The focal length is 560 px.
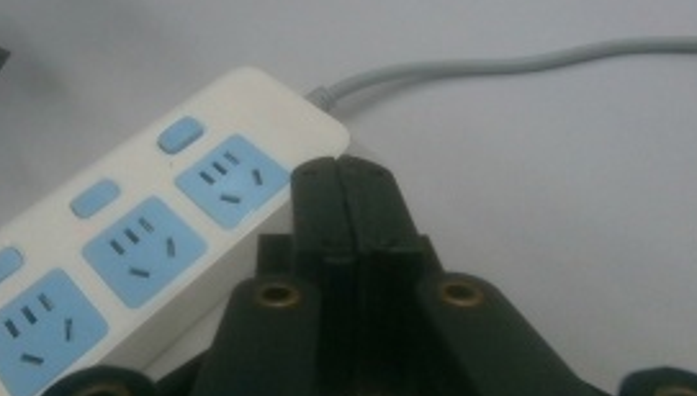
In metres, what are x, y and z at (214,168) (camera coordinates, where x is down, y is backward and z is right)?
(-0.012, -0.214, -0.052)

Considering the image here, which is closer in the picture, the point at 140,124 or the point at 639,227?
the point at 639,227

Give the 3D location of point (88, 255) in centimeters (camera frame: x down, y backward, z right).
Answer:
(2.1, -19.1, -9.2)

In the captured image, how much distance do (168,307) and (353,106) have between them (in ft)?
0.449

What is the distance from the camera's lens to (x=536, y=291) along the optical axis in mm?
225

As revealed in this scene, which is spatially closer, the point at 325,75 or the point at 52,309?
the point at 52,309

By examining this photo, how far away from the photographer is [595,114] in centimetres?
27.6

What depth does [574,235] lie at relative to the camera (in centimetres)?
23.9

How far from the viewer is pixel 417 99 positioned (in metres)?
0.279

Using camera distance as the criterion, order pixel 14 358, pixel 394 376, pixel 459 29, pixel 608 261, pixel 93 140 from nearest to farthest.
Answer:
1. pixel 394 376
2. pixel 14 358
3. pixel 608 261
4. pixel 93 140
5. pixel 459 29

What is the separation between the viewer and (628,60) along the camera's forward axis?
0.298 meters

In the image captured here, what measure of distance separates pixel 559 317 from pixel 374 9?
19.2cm

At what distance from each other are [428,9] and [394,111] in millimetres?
83

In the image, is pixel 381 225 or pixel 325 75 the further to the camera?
pixel 325 75

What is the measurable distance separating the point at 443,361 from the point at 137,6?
31.5cm

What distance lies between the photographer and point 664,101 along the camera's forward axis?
11.13 inches

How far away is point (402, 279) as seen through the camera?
0.083 metres

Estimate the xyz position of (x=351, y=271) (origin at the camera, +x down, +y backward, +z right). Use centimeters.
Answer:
(1.0, -8.1, 0.0)

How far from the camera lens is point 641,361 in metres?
0.212

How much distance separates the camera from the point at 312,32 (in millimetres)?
306

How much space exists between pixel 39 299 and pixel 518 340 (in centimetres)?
17.0

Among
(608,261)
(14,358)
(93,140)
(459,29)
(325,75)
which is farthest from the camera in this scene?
(459,29)

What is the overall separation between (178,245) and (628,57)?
245 millimetres
